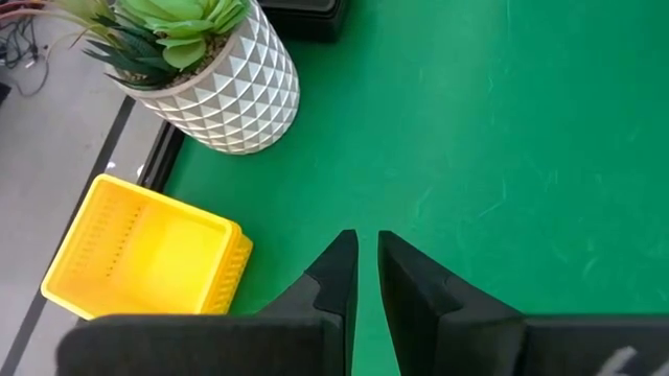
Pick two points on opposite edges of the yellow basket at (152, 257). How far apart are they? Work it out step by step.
Physical span ≈ 15.3 cm
Edges: (67, 235), (231, 298)
Span in pixels = √((231 - 67)² + (298 - 235)²) = 176 px
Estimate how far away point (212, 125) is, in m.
0.29
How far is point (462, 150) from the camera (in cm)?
30.8
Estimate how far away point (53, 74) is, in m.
1.81
